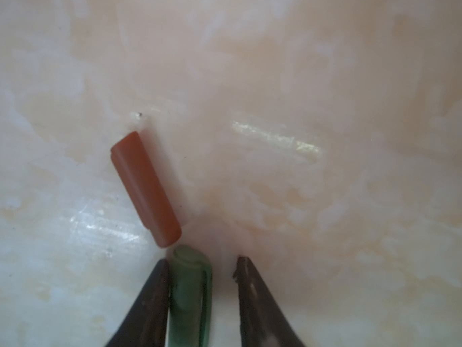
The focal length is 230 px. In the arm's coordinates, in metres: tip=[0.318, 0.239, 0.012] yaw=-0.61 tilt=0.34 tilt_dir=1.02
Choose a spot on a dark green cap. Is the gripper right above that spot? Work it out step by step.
Dark green cap: at (189, 292)
Where the gripper would land: (201, 272)
Offset right in the image ~ -0.005 m
Offset up in the image ~ -0.003 m
Image right, in the arm's axes = (cos(yaw), sin(yaw)) = (cos(-0.61), sin(-0.61)) = (0.820, -0.573)
Image up, in the arm's axes = (-sin(yaw), cos(yaw)) = (0.573, 0.820)
Move = offset right * image right + offset up * image up = -0.005 * (0.820, -0.573) + (-0.003) * (0.573, 0.820) = (-0.006, 0.000) m
Target = tip + move = (0.318, 0.239) + (-0.006, 0.000) = (0.312, 0.239) m
Distance to move = sqrt((-0.006)**2 + 0.000**2) = 0.006 m
Lined up (within 0.02 m)? 0.006 < 0.02, so yes
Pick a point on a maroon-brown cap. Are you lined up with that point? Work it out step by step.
Maroon-brown cap: at (145, 191)
Where the gripper would land: (201, 272)
Offset right in the image ~ -0.023 m
Offset up in the image ~ 0.034 m
Image right, in the arm's axes = (cos(yaw), sin(yaw)) = (cos(-0.61), sin(-0.61)) = (0.820, -0.573)
Image up, in the arm's axes = (-sin(yaw), cos(yaw)) = (0.573, 0.820)
Move = offset right * image right + offset up * image up = -0.023 * (0.820, -0.573) + 0.034 * (0.573, 0.820) = (0.001, 0.041) m
Target = tip + move = (0.318, 0.239) + (0.001, 0.041) = (0.319, 0.280) m
Distance to move = sqrt(0.001**2 + 0.041**2) = 0.041 m
Lined up (within 0.02 m)? 0.041 >= 0.02, so no
